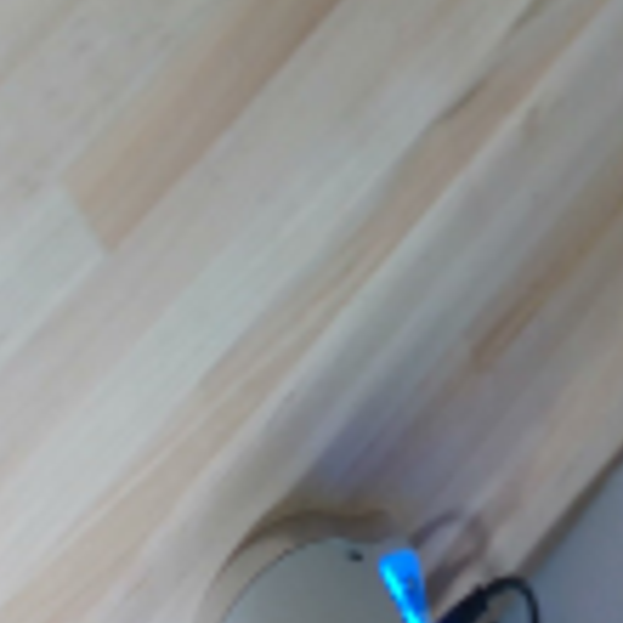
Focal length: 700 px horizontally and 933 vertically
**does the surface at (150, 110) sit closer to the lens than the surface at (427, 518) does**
yes

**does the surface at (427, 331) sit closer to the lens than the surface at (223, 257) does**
no

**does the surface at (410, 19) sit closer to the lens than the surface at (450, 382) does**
yes

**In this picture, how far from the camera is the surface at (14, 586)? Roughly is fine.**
approx. 359 millimetres

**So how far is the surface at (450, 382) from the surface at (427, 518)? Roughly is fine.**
approx. 76 millimetres

